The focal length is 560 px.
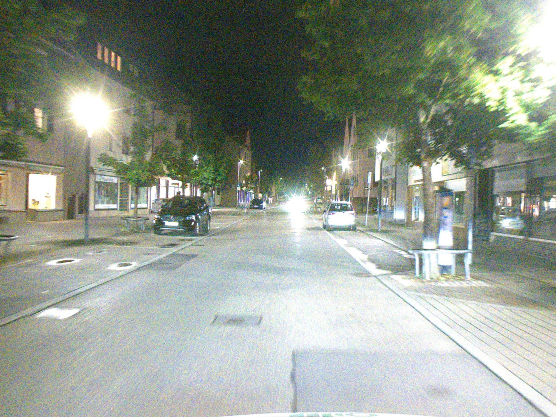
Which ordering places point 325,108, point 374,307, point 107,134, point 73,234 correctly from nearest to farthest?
point 374,307 < point 325,108 < point 73,234 < point 107,134

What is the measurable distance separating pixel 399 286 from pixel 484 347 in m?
4.66

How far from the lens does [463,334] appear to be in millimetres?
6714

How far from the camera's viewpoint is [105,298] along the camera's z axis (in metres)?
9.25

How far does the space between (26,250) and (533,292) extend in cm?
1371

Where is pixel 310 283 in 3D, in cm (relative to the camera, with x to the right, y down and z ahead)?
(66, 143, 1124)

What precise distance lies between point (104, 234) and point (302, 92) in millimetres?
13401

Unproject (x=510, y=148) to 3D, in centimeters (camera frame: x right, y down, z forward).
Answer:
(791, -196, 1875)

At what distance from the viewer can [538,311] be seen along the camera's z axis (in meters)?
7.78

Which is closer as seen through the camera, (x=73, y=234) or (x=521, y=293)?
(x=521, y=293)

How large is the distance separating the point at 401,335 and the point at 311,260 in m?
8.87

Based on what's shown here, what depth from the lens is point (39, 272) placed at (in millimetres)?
11927

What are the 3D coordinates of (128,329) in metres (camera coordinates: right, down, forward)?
(-1.83, 1.40, 6.95)

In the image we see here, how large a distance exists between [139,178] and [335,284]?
16.4m

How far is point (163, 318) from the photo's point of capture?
770 cm

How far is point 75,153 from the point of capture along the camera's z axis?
36802 millimetres

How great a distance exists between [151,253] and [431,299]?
10.1 meters

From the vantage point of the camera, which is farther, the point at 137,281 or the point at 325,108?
the point at 325,108

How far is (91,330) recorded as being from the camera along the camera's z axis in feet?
22.9

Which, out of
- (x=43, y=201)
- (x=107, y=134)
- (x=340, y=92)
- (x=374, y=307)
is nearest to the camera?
(x=374, y=307)

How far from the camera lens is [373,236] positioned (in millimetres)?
25308

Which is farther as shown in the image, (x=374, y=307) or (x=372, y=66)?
(x=372, y=66)

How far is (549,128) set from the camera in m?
10.4
